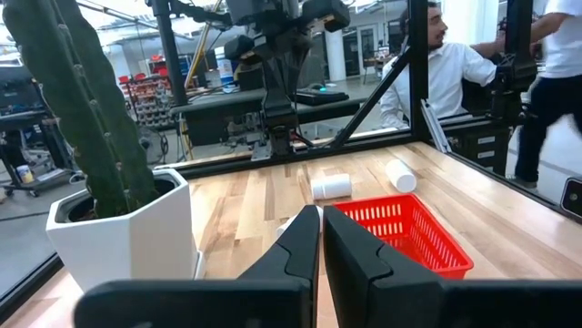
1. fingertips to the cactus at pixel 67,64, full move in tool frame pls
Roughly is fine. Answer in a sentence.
In gripper coordinates, the offset from the fingertips to the cactus at pixel 67,64 is 21 cm to the left, 5 cm up and 17 cm forward.
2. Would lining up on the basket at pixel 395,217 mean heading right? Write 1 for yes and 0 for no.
1
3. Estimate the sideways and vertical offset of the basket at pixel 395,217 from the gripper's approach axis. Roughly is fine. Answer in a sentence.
It's 13 cm to the right and 15 cm down in the gripper's frame.
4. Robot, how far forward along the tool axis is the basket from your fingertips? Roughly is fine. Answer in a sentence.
The axial distance from the jaws to the basket is 26 cm.
